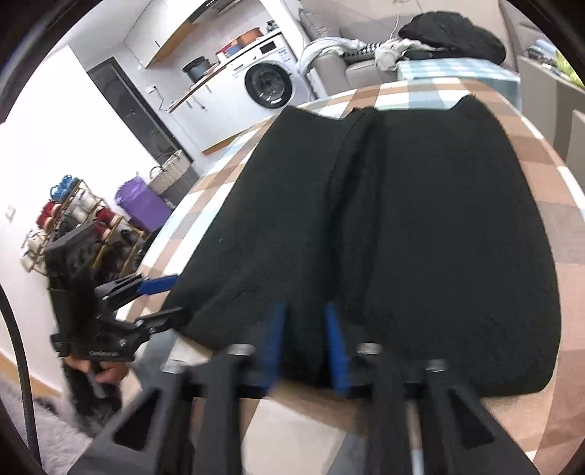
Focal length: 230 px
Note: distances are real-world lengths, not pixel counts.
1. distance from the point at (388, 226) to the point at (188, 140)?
11.3 feet
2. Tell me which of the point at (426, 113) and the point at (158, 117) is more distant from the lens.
The point at (158, 117)
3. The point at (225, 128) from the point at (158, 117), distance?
3.6 feet
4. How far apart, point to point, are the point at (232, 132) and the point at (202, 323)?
9.2 feet
